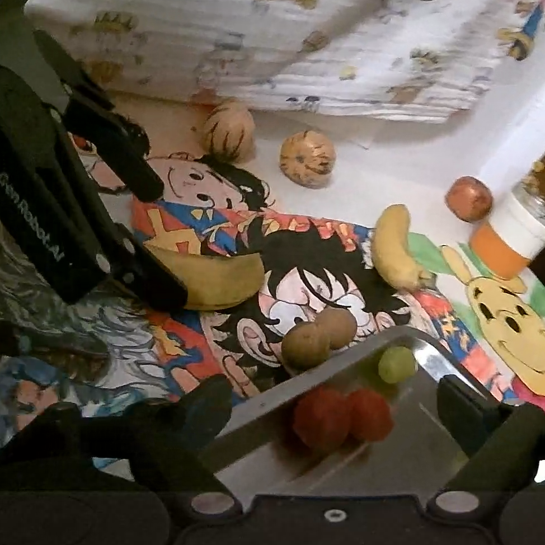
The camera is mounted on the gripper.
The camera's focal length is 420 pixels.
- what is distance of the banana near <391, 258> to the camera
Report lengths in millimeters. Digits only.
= 345
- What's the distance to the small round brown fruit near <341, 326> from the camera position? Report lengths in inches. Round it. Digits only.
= 10
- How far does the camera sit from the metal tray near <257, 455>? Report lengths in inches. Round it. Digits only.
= 7
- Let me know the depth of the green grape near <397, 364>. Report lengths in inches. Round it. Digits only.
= 11
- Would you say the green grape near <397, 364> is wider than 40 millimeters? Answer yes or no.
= No.
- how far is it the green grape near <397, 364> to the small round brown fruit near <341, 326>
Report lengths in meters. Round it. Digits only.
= 0.05
